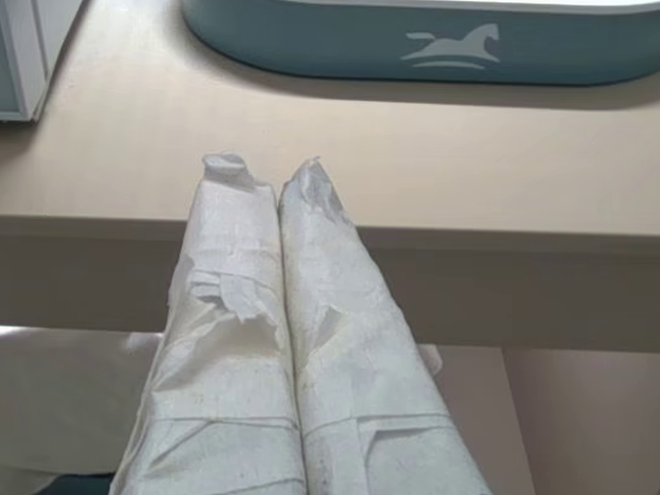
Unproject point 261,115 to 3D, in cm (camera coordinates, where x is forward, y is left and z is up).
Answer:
(46.1, 4.2, 7.8)

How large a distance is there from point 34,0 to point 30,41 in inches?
0.94

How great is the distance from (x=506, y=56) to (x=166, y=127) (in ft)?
0.677

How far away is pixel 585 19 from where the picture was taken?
475 mm

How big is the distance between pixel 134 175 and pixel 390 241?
5.50 inches

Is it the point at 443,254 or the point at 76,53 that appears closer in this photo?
the point at 443,254

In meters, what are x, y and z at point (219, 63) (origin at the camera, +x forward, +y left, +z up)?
(0.499, 0.073, 0.118)

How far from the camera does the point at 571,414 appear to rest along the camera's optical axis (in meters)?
0.789

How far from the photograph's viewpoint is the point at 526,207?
0.426 m

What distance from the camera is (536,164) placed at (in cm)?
45.2

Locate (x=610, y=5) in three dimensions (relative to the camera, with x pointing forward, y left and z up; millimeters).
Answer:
(470, -153, 136)

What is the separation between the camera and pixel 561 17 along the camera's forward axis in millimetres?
473

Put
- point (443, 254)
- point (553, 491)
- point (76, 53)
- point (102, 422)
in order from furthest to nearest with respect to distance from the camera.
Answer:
point (553, 491)
point (102, 422)
point (76, 53)
point (443, 254)

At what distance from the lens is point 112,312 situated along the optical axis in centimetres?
44.0

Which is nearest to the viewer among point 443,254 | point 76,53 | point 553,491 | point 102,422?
point 443,254

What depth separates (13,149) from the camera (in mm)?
418

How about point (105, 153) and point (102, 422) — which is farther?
point (102, 422)

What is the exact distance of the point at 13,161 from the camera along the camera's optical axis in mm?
412

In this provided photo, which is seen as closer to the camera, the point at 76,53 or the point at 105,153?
the point at 105,153

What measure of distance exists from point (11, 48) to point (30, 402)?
1.304 ft

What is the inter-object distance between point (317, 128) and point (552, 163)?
13.0cm

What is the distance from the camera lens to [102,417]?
27.33 inches

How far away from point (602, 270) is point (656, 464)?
274mm
